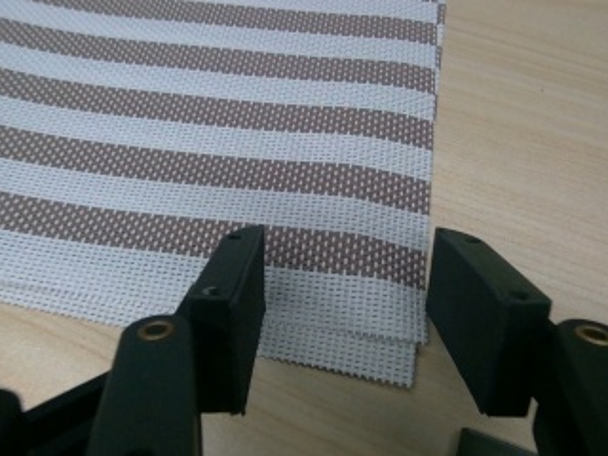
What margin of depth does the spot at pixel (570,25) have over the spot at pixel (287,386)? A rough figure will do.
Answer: 48 millimeters
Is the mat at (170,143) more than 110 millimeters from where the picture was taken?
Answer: yes
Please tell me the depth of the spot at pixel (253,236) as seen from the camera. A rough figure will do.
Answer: 87 millimeters
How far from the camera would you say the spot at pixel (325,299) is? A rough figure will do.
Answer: 113 millimeters
